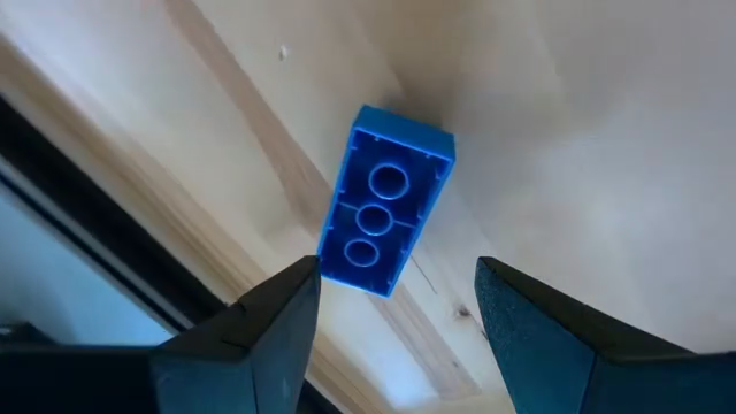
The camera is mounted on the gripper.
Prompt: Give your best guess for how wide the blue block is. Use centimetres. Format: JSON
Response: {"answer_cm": 3.1}

